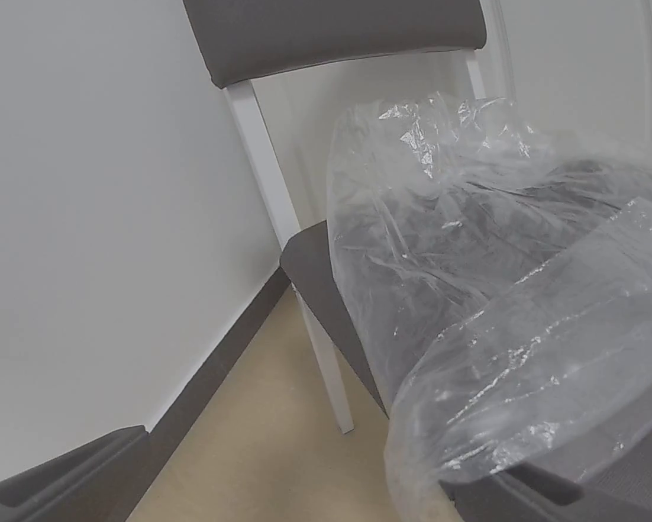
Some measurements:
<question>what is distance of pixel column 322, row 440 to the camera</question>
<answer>Around 54.8 centimeters.</answer>
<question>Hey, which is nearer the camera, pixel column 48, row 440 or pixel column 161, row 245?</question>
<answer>Pixel column 48, row 440.</answer>
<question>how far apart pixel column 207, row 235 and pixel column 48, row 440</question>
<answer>Around 57.0 centimeters.</answer>
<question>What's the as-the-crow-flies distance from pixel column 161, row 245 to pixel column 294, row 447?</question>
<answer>Around 50.9 centimeters.</answer>
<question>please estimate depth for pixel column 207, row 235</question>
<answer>Around 74.0 centimeters.</answer>
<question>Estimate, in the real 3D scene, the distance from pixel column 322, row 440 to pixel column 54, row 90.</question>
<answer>Around 81.8 centimeters.</answer>
